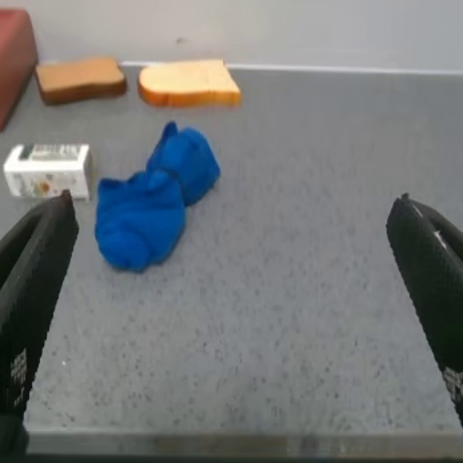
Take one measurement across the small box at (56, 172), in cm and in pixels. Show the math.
Actual size ≈ 8.1 cm
Edges: (4, 172), (90, 172)
Size in pixels = 90 - 4 = 86 px
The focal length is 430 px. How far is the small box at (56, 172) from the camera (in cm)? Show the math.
Depth = focal length × actual size / size in pixels = 430 × 8.1 / 86 = 40.5 cm
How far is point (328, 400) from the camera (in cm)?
29.6
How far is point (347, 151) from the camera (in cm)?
52.0
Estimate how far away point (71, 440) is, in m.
0.275
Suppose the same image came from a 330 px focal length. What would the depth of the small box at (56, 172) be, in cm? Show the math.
Depth = focal length × actual size / size in pixels = 330 × 8.1 / 86 = 31.1 cm
